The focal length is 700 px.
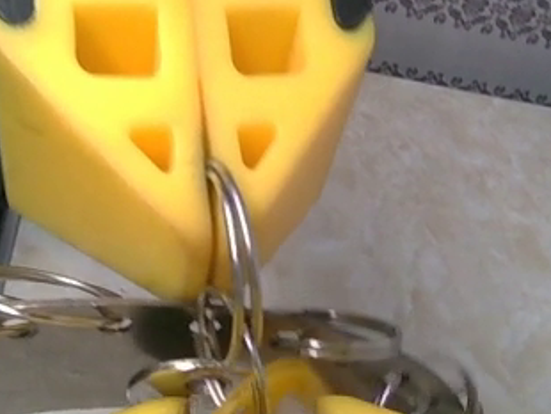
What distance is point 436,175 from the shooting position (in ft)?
2.184

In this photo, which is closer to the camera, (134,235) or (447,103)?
(134,235)

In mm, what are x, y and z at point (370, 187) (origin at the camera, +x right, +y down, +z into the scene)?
(84, -18, 628)

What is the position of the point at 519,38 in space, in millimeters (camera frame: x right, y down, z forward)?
(285, -198, 815)

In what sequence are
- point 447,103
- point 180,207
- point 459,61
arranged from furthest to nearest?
point 459,61
point 447,103
point 180,207

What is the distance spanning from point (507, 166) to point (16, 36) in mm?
680

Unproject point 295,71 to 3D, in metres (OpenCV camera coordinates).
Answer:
(0.003, -0.018, 0.093)

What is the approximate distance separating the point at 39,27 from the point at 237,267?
0.120ft

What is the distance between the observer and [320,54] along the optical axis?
89mm

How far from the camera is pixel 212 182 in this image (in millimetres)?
81

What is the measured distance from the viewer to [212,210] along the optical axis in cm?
8.1

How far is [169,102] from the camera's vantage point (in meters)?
0.082

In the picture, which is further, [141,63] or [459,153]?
[459,153]

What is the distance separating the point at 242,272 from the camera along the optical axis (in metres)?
0.082

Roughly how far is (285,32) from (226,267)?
0.033 metres

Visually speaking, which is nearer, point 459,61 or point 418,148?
point 418,148

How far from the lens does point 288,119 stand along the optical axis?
8.5 cm

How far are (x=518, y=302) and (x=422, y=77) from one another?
355 millimetres

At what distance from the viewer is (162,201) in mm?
79

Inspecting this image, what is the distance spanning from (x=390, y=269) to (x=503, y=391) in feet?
0.402

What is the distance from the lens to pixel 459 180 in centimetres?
66.9

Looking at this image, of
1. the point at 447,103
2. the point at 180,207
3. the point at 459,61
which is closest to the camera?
the point at 180,207
